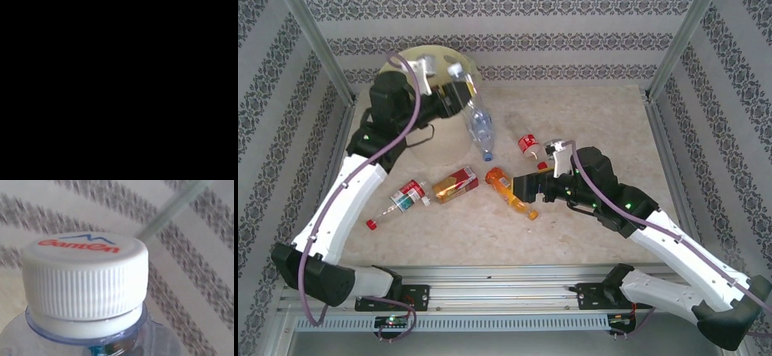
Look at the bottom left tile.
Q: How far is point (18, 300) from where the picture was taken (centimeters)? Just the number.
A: 64.5
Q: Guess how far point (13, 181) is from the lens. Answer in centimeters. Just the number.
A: 48.0
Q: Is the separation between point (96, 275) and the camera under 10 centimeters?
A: Yes
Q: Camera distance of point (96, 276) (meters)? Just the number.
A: 0.070
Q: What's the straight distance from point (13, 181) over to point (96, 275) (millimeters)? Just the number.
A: 485
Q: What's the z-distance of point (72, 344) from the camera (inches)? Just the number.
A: 2.9
